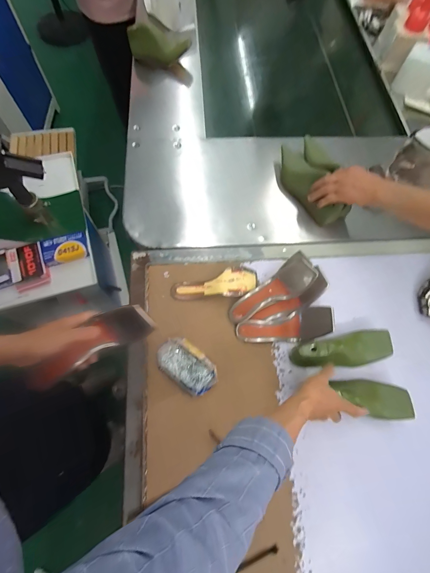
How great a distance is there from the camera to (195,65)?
3.336 ft

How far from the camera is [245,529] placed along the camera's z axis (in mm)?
263

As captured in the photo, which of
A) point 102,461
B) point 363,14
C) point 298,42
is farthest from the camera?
point 298,42

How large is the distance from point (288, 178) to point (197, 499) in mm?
768

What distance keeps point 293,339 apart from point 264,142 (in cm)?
63.2

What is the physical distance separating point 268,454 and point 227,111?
3.568ft

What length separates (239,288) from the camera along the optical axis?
62.4 centimetres

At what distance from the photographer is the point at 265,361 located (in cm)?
61.3

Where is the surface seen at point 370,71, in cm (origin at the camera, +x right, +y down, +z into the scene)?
(70.4, -97.6, 119.5)

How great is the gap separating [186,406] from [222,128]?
96.6 centimetres

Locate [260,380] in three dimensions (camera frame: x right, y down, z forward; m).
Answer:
(0.105, 0.219, 0.611)

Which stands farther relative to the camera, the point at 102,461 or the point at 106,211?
the point at 106,211

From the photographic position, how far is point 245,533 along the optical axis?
0.859 feet

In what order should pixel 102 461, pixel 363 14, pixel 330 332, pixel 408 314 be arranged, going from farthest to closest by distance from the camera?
1. pixel 363 14
2. pixel 102 461
3. pixel 408 314
4. pixel 330 332

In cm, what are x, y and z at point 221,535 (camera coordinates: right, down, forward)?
(0.6, 23.4, 24.8)

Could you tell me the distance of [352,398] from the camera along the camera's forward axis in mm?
507

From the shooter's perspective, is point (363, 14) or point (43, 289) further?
point (363, 14)

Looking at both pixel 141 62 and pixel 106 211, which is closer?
pixel 141 62

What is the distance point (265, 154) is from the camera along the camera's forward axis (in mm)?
833

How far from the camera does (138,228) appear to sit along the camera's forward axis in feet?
2.33

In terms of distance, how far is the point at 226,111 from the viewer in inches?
38.95

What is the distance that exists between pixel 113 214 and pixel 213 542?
4.929 ft

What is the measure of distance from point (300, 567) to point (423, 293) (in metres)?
0.63
